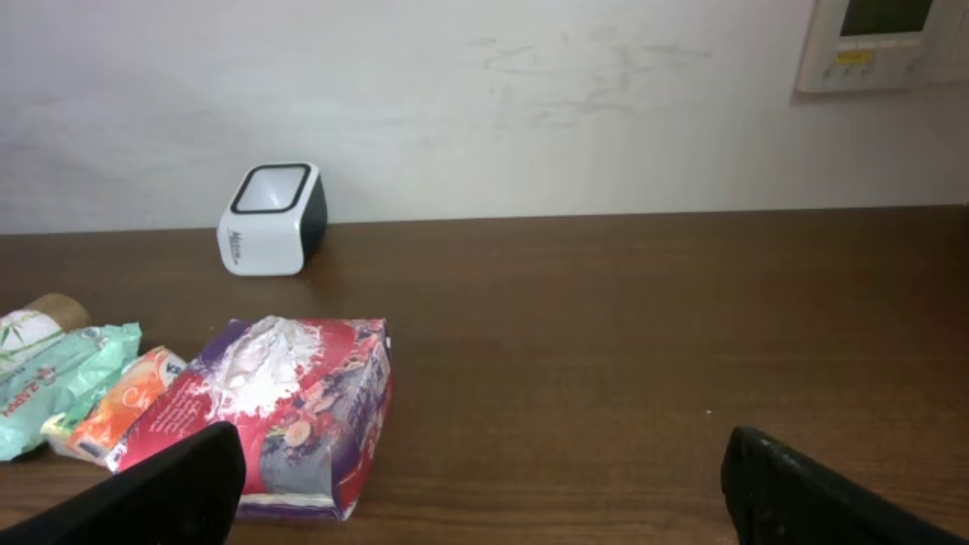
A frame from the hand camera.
In this wrist camera shot, should the orange pack at (156, 368) be moved to the right or to the left to line up with the gripper? right
The gripper should back off from the teal pack at (79, 362); which way should it move sideways? right
